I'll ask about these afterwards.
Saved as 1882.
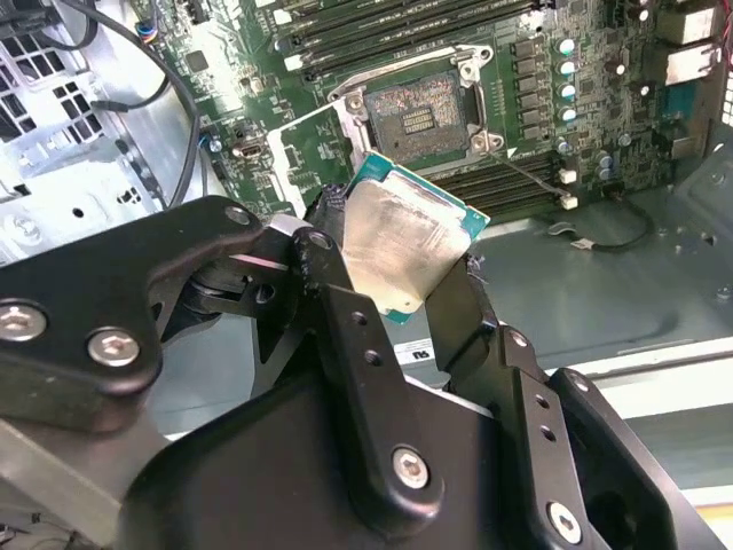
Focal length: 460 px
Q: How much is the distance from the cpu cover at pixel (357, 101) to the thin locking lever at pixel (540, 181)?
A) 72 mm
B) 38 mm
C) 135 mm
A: C
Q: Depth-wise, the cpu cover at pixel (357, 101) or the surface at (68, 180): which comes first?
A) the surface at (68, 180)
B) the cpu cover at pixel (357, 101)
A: A
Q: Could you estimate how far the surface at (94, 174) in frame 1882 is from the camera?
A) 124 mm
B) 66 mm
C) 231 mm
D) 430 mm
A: C
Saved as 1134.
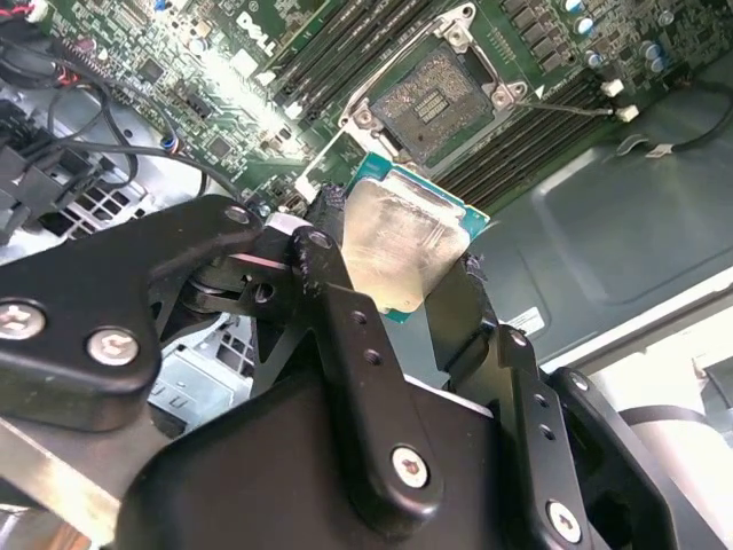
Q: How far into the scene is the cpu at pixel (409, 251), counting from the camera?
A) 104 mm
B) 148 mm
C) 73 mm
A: B
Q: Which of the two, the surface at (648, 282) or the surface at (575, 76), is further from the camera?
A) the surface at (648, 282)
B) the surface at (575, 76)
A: B
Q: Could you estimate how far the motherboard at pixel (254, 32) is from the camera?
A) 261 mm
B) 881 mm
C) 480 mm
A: A
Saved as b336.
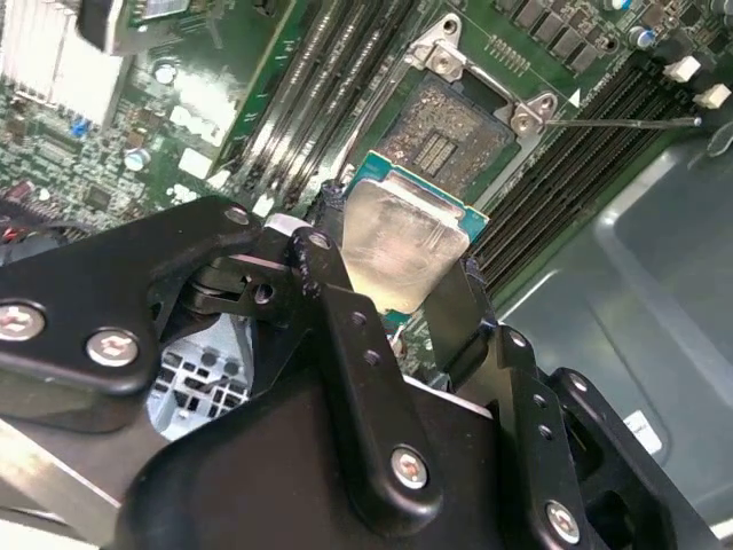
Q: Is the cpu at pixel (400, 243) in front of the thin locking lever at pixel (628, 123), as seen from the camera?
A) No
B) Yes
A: B
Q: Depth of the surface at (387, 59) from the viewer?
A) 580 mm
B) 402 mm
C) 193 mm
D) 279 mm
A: C
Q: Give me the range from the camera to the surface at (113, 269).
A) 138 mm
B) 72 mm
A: B
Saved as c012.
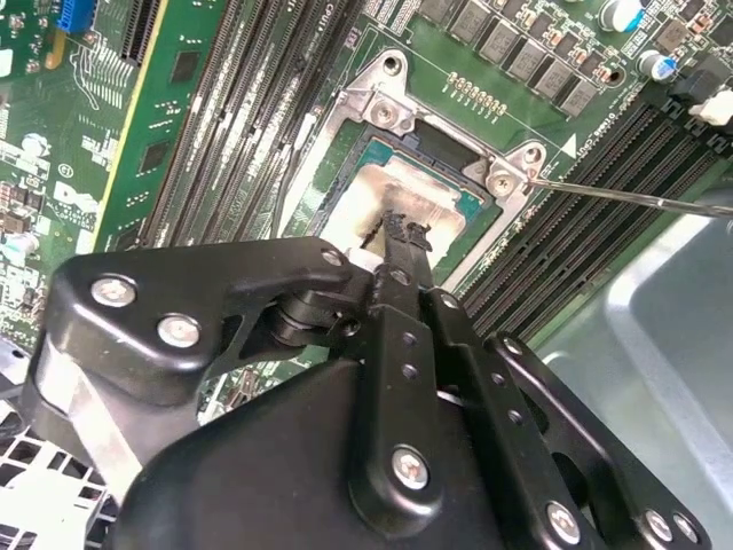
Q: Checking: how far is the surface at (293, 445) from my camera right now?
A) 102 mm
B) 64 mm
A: B
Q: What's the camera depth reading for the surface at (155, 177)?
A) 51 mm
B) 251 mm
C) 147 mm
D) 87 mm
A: C
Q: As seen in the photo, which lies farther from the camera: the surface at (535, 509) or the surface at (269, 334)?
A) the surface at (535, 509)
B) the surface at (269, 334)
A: B
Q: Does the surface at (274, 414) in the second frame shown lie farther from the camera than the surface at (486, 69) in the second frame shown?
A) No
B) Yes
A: A
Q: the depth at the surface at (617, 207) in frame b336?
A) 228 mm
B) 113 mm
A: A
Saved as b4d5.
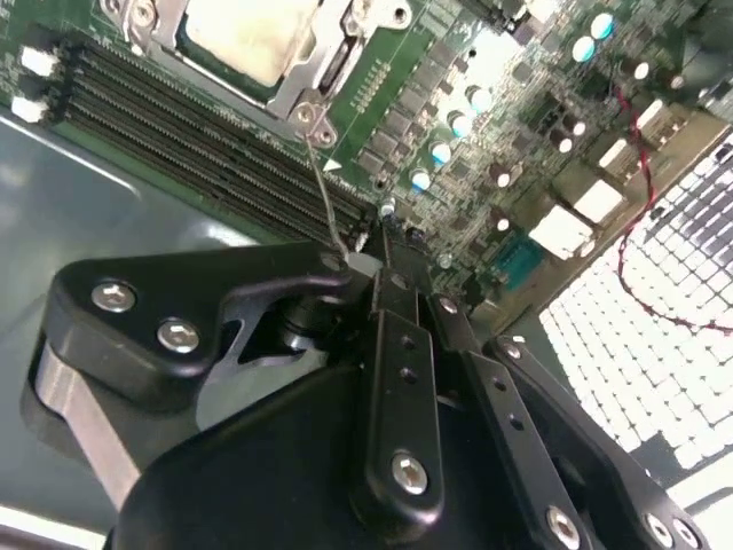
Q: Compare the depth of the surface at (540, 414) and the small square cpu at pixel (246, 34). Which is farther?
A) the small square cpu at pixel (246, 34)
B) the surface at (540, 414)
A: A
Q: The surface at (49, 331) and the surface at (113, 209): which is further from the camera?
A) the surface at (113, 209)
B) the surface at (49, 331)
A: A
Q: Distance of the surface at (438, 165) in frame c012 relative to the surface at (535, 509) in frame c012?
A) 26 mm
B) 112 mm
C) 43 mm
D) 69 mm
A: B
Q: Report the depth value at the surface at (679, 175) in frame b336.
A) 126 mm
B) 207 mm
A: B
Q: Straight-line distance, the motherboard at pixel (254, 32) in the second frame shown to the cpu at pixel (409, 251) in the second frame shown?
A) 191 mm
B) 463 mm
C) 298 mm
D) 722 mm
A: A
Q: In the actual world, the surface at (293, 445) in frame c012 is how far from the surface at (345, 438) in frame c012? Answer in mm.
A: 9 mm
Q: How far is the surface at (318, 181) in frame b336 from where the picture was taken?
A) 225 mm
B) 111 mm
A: A
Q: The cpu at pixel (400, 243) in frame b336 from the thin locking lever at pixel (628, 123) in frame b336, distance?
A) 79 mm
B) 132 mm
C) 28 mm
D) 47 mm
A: B
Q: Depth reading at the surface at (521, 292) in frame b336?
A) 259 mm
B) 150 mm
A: A
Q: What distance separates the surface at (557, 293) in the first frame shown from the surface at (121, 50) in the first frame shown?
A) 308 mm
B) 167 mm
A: A
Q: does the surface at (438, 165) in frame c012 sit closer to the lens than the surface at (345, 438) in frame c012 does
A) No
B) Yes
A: A
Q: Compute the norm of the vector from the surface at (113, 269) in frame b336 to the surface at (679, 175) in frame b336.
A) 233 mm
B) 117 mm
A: A
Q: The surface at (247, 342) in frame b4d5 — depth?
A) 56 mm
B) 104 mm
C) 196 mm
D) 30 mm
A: B
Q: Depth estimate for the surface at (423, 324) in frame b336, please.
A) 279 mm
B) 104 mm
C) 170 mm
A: A
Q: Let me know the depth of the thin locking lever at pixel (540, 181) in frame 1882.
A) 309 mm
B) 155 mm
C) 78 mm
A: A
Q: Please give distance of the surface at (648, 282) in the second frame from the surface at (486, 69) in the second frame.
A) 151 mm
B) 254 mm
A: A
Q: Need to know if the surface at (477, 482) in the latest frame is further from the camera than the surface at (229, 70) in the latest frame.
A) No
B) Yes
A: A
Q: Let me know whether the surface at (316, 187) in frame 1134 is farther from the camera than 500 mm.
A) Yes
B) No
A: B
